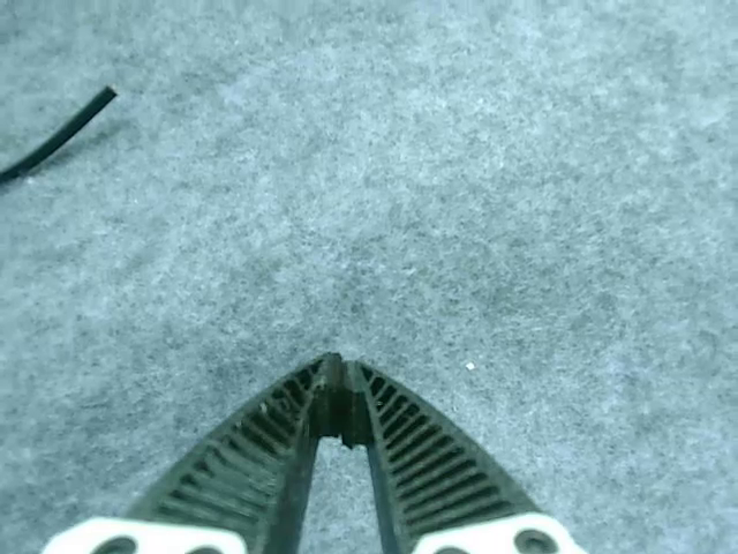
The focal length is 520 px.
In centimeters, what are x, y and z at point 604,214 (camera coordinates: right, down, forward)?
(7.0, -2.0, 16.6)

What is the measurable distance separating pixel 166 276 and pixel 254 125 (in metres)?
0.056

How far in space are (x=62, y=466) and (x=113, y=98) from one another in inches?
4.44

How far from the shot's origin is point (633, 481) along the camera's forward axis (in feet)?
0.471

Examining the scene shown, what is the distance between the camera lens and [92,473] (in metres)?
0.138

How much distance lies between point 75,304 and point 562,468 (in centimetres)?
14.5

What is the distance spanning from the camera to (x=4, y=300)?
0.150m

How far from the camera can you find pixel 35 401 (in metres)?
0.142

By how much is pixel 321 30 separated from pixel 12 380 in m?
0.146

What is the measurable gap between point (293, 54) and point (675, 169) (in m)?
0.134

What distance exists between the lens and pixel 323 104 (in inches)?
6.86

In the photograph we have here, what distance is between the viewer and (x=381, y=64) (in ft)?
0.592

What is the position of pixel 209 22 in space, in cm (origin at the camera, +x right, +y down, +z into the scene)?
(-6.2, -8.9, 18.3)

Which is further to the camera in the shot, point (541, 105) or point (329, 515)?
point (541, 105)

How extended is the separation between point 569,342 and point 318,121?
10.5 centimetres

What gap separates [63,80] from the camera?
0.569 feet

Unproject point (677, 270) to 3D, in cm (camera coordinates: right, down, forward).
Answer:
(9.0, -0.2, 16.2)

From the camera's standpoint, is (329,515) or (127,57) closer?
(329,515)

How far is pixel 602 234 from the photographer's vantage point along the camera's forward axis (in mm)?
164

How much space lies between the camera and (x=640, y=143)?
175mm
